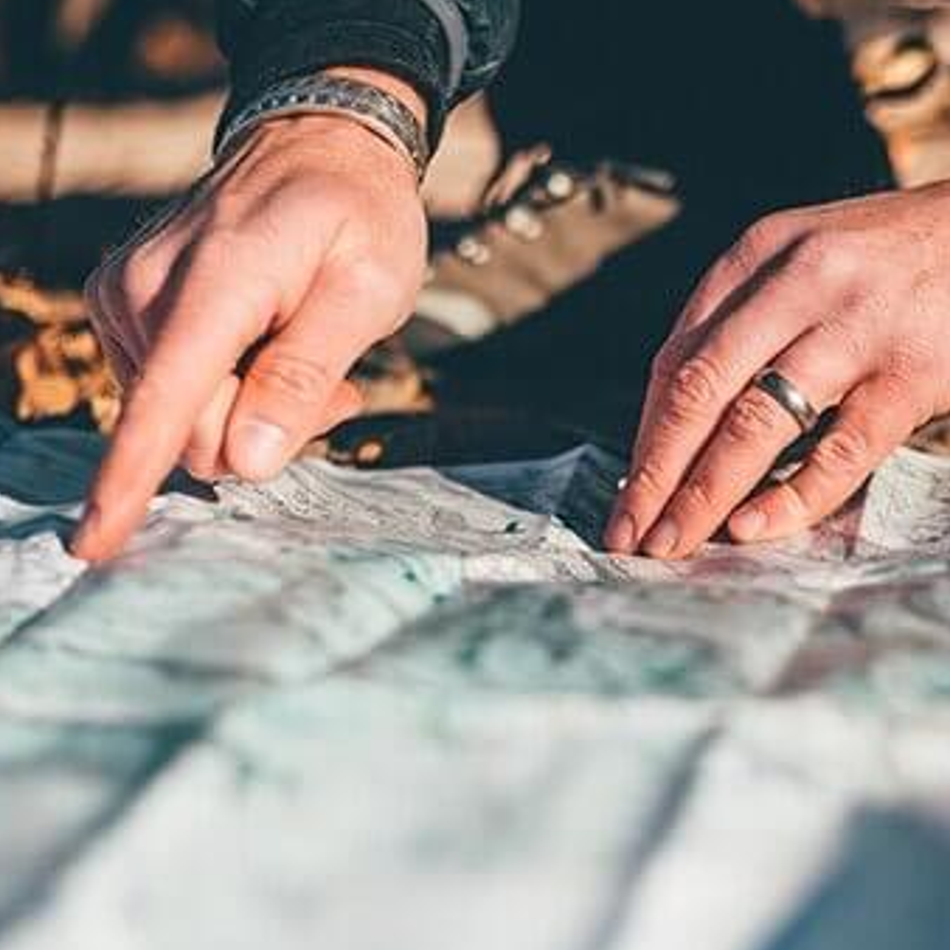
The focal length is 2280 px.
Pixel [785, 900] and the hiking boot near [532, 245] are 22.1 inches apart.
The metal bracelet near [330, 102] and pixel [274, 240] are 3.6 inches apart.
The image puts the hiking boot near [532, 245] at a depth of 40.8 inches.
The estimated distance from pixel [361, 302] to pixel [583, 945] is 10.6 inches.
From the viewpoint of this photo, the metal bracelet near [330, 102] is 30.1 inches away.
In this image, the depth of pixel [785, 900] is roughly 21.2 inches.
Pixel [274, 240] appears at a camera distance of 27.3 inches.
Seen from the camera, pixel [361, 302] lies at a depth of 28.2 inches.
